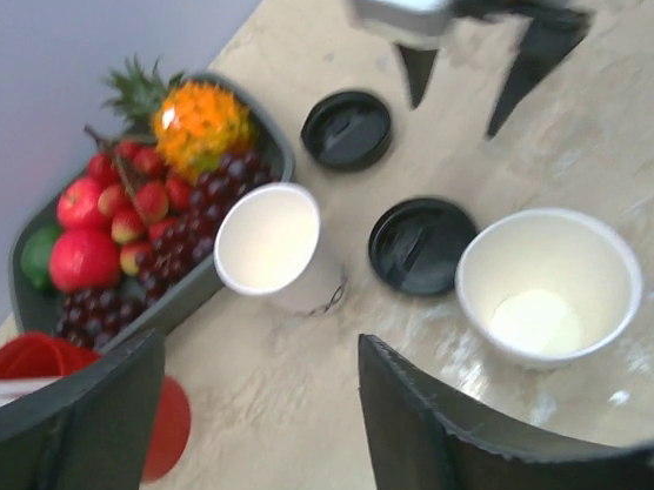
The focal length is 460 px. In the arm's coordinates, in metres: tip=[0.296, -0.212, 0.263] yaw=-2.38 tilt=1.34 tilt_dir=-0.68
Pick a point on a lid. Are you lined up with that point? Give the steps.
Lid: pixel (420, 239)
Where the gripper would land, going straight down: (417, 429)
Offset right in the image ≈ 0.025 m
Offset up in the image ≈ 0.156 m
Image right, in the arm's axes = (cos(yaw), sin(yaw)) = (cos(-2.38), sin(-2.38)) = (-0.724, -0.690)
Image up, in the arm's axes = (-sin(yaw), cos(yaw)) = (0.690, -0.724)
Move = offset right × image right + offset up × image up = 0.025 × (-0.724, -0.690) + 0.156 × (0.690, -0.724) = (0.090, -0.130) m
Target = tip + move = (0.296, -0.212) + (0.090, -0.130) = (0.386, -0.342) m
Distance to move = √(0.090² + (-0.130)²) = 0.158 m
Lined up (within 0.02 m)? 0.158 ≥ 0.02, so no
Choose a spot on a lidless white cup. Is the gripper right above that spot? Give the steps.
Lidless white cup: pixel (275, 256)
Where the gripper would land, going straight down: (417, 429)
Offset right in the image ≈ -0.085 m
Offset up in the image ≈ 0.134 m
Image right, in the arm's axes = (cos(yaw), sin(yaw)) = (cos(-2.38), sin(-2.38)) = (-0.724, -0.690)
Image up, in the arm's axes = (-sin(yaw), cos(yaw)) = (0.690, -0.724)
Move = offset right × image right + offset up × image up = -0.085 × (-0.724, -0.690) + 0.134 × (0.690, -0.724) = (0.154, -0.038) m
Target = tip + move = (0.296, -0.212) + (0.154, -0.038) = (0.450, -0.250) m
Distance to move = √(0.154² + (-0.038)²) = 0.159 m
Lined up (within 0.02 m)? 0.159 ≥ 0.02, so no
